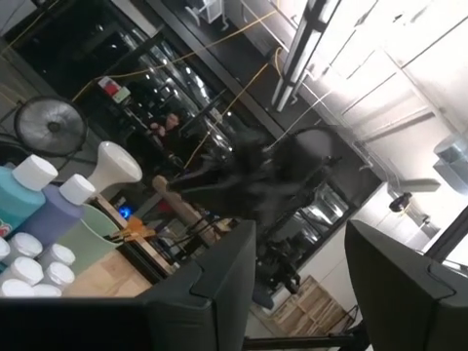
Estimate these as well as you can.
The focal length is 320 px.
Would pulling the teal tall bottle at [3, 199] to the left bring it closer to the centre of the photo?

no

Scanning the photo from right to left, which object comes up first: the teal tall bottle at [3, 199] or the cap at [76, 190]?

the cap

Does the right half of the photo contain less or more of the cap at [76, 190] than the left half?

less

